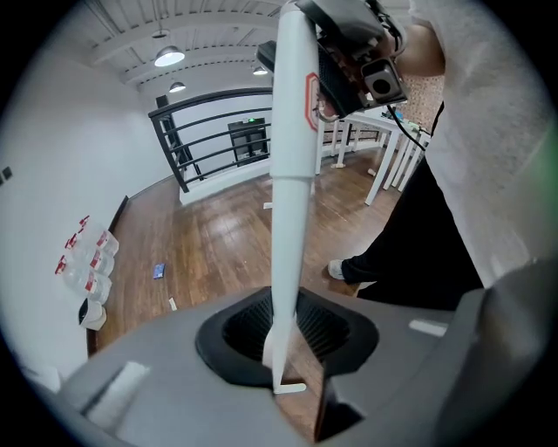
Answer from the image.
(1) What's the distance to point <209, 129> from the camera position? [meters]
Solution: 4.3 m
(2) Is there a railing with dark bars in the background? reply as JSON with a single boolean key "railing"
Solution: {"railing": true}
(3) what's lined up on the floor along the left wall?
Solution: A row of large clear plastic bottles with red tops.
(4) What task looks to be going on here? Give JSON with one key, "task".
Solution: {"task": "picking up a small white strip from the wooden floor with a gripper"}
